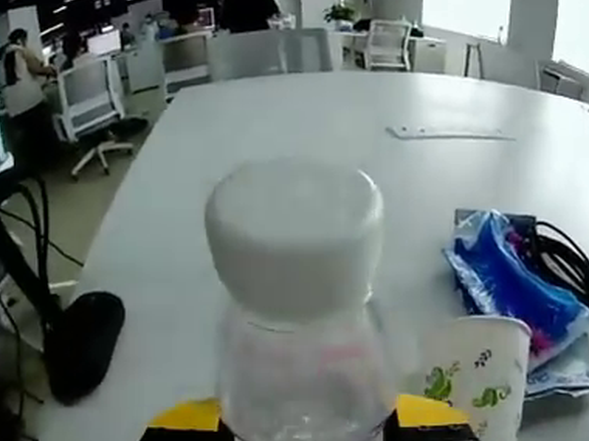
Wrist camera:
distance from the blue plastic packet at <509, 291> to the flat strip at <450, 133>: 416 mm.
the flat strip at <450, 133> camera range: 543 mm.
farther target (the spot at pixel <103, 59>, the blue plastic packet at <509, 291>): The spot at pixel <103, 59>.
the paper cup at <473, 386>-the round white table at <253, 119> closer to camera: The paper cup.
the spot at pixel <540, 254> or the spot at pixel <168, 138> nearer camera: The spot at pixel <540, 254>.
